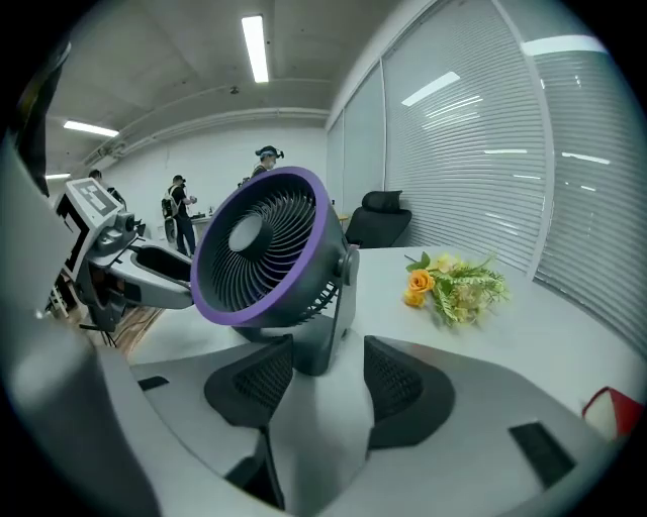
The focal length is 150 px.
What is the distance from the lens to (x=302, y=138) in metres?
2.728

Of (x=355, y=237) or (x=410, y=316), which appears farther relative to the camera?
(x=355, y=237)

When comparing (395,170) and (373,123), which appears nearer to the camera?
(395,170)

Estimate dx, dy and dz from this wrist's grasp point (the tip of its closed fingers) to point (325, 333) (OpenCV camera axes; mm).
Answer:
(6, 35, 75)

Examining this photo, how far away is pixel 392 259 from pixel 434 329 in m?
0.295

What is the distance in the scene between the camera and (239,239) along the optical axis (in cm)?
11.6

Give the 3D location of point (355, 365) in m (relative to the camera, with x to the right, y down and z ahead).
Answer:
(0.032, 0.109, 0.145)

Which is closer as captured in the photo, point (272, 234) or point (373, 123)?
point (272, 234)

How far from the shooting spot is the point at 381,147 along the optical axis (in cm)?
110.6

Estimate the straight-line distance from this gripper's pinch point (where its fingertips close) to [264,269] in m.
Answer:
0.065

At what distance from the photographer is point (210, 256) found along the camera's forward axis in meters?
0.141

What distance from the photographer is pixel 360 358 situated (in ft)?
0.500

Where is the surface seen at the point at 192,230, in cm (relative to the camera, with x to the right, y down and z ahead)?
(-262.8, -64.5, 243.1)

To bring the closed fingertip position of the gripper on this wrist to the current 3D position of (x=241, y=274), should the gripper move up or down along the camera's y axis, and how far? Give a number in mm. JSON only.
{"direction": "up", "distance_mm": 43}

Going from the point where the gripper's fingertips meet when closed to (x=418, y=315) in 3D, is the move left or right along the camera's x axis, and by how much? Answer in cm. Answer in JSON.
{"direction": "right", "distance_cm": 15.3}

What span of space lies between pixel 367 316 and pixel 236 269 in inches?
7.35

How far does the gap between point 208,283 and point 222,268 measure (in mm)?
20

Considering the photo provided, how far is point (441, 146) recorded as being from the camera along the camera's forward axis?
0.586 metres

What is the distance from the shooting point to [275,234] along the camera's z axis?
130 mm

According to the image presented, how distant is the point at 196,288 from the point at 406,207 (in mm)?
1153

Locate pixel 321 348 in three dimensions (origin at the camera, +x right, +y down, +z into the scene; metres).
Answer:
(-0.004, 0.095, 0.157)

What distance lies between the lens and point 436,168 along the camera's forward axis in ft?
2.164

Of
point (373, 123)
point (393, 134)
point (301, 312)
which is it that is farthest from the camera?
point (373, 123)

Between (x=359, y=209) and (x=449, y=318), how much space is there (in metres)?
1.191

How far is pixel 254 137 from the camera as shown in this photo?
2.540 metres

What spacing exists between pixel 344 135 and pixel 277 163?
1.641 m

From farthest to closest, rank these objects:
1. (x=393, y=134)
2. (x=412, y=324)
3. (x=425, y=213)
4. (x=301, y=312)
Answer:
1. (x=393, y=134)
2. (x=425, y=213)
3. (x=412, y=324)
4. (x=301, y=312)
